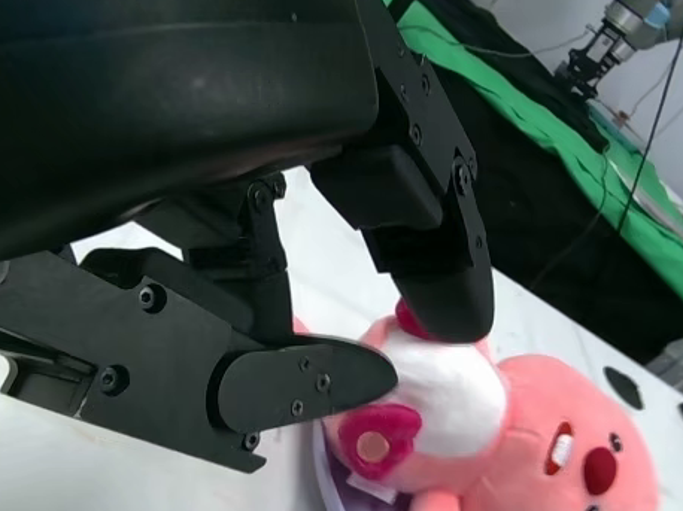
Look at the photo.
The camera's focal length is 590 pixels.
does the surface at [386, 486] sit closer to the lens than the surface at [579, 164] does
yes
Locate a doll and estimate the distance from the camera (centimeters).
[530, 478], 26.0 cm
